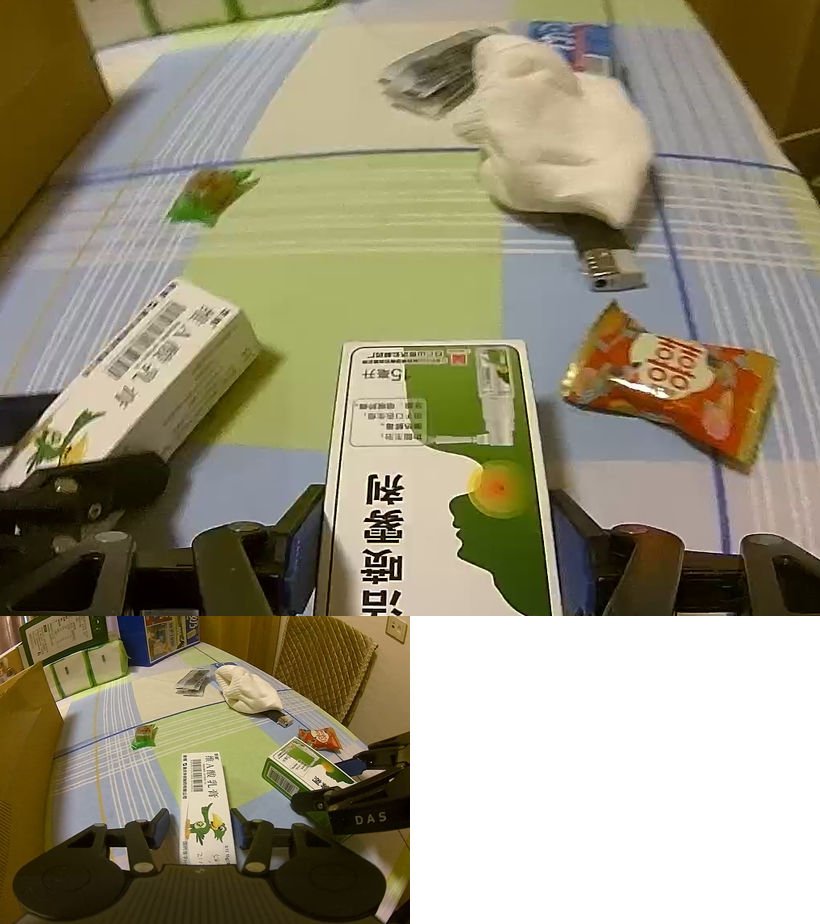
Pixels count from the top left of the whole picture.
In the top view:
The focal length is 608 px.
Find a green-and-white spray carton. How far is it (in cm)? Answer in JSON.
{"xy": [438, 493], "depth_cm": 13.0}
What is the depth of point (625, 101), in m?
0.261
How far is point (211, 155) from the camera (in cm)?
32.5
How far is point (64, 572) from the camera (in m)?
0.073
